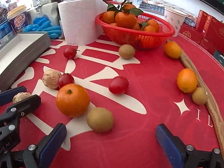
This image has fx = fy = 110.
In the actual world, the kiwi at pixel (100, 120) is how far from the big orange at pixel (72, 100)? Report lengths in cm. 3.2 centimeters
How much jaw opening does the kiwi at pixel (100, 120) require? Report lengths in cm. 2.7 centimeters
